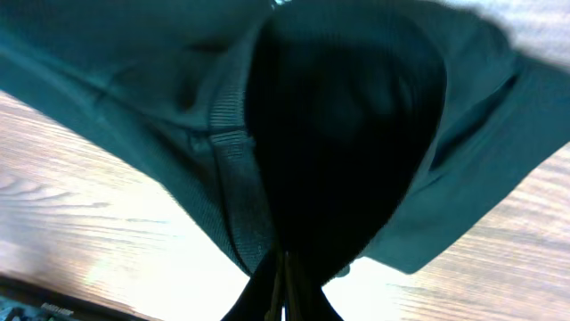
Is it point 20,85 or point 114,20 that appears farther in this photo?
point 20,85

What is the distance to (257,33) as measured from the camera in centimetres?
19.8

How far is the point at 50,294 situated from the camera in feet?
1.390

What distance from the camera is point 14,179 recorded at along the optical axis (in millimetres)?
323

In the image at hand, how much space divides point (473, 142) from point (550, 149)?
0.050m

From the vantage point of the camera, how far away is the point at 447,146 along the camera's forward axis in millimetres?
208

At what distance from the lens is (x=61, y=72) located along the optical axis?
24.0 cm

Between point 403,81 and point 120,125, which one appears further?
point 120,125

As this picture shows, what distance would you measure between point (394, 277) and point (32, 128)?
1.261ft

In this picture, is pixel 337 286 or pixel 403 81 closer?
pixel 403 81

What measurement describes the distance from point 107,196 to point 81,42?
0.156m

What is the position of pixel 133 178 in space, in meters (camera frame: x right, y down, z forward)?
(-0.149, 0.019, 0.286)

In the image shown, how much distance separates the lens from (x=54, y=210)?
335 mm

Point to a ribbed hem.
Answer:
(233, 142)

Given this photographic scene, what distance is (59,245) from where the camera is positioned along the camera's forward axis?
36.7 cm

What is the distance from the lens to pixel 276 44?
202 mm

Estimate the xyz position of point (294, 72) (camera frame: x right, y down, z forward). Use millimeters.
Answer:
(9, -63, 211)

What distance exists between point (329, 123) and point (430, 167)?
0.270 feet
